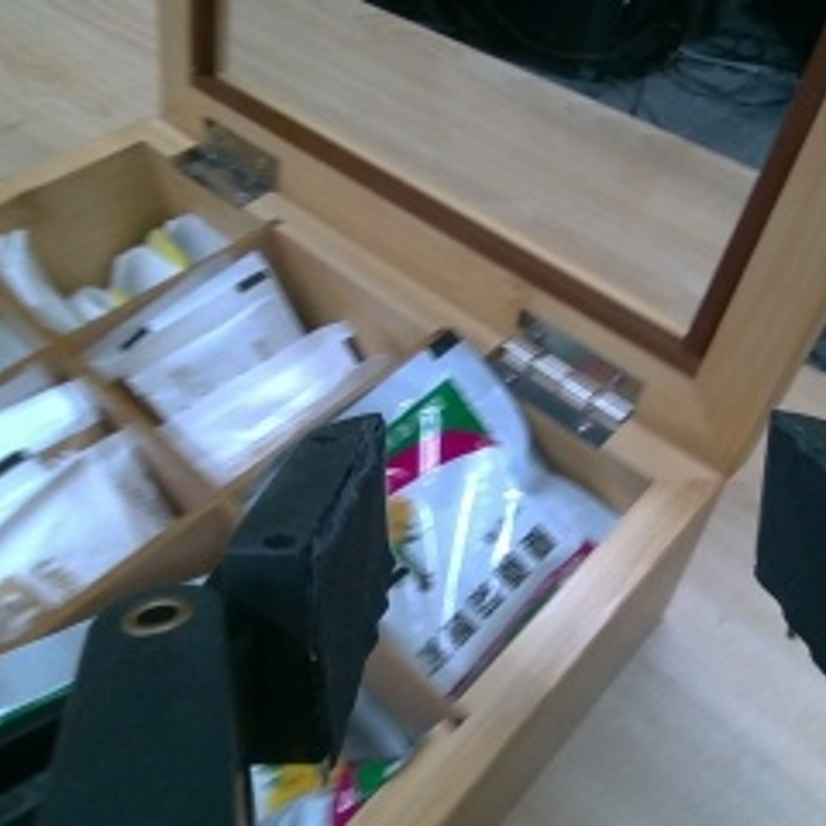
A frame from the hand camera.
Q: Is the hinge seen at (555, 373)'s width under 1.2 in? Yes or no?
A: Yes.
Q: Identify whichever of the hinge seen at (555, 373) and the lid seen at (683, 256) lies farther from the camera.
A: The lid.
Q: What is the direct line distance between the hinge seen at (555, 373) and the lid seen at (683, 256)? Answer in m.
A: 0.171 m.
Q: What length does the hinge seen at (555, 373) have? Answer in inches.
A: 1.5 in.
